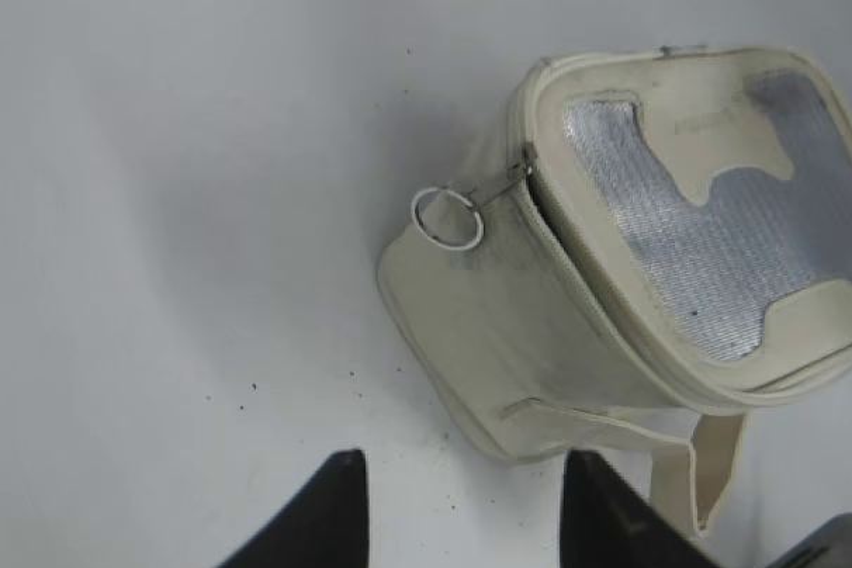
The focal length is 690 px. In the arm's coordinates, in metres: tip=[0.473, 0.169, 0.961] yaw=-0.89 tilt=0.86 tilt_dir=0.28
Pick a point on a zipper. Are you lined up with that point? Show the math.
Zipper: pixel (529, 168)
Going straight down, the gripper lands at: (260, 561)
Gap right in the picture ≈ 0.051 m
Gap up in the picture ≈ 0.118 m
Picture right, in the arm's axes = (cos(yaw), sin(yaw)) = (cos(-0.89), sin(-0.89)) = (0.629, -0.777)
Picture up, in the arm's axes = (-sin(yaw), cos(yaw)) = (0.777, 0.629)
Move = gap right · picture right + gap up · picture up = 0.051 · (0.629, -0.777) + 0.118 · (0.777, 0.629) = (0.124, 0.035) m
Goal = tip + move = (0.473, 0.169) + (0.124, 0.035) = (0.597, 0.204) m
Length of the move = √(0.124² + 0.035²) = 0.129 m
Lined up (within 0.02 m)? 0.129 ≥ 0.02, so no
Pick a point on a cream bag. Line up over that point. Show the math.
Cream bag: pixel (591, 322)
Going straight down, the gripper lands at: (260, 561)
Gap right in the picture ≈ 0.078 m
Gap up in the picture ≈ 0.071 m
Picture right, in the arm's axes = (cos(yaw), sin(yaw)) = (cos(-0.89), sin(-0.89)) = (0.629, -0.777)
Picture up, in the arm's axes = (-sin(yaw), cos(yaw)) = (0.777, 0.629)
Move = gap right · picture right + gap up · picture up = 0.078 · (0.629, -0.777) + 0.071 · (0.777, 0.629) = (0.104, -0.016) m
Goal = tip + move = (0.473, 0.169) + (0.104, -0.016) = (0.577, 0.153) m
Length of the move = √(0.104² + (-0.016)²) = 0.105 m
Lined up to begin with (within 0.02 m)? 0.105 ≥ 0.02, so no
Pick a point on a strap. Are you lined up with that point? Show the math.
Strap: pixel (710, 471)
Going straight down, the gripper lands at: (260, 561)
Gap right in the picture ≈ 0.183 m
Gap up in the picture ≈ 0.041 m
Picture right, in the arm's axes = (cos(yaw), sin(yaw)) = (cos(-0.89), sin(-0.89)) = (0.629, -0.777)
Picture up, in the arm's axes = (-sin(yaw), cos(yaw)) = (0.777, 0.629)
Move = gap right · picture right + gap up · picture up = 0.183 · (0.629, -0.777) + 0.041 · (0.777, 0.629) = (0.147, -0.116) m
Goal = tip + move = (0.473, 0.169) + (0.147, -0.116) = (0.620, 0.053) m
Length of the move = √(0.147² + (-0.116)²) = 0.187 m
Lined up (within 0.02 m)? 0.187 ≥ 0.02, so no
